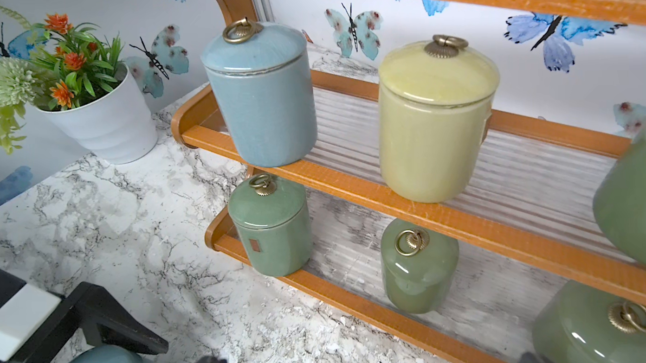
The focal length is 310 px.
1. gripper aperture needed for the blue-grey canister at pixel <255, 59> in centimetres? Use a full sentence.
The blue-grey canister at pixel <255, 59> is approximately 7.4 cm in width.
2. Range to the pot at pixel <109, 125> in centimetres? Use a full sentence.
The estimated depth of the pot at pixel <109, 125> from the camera is 46.0 cm.
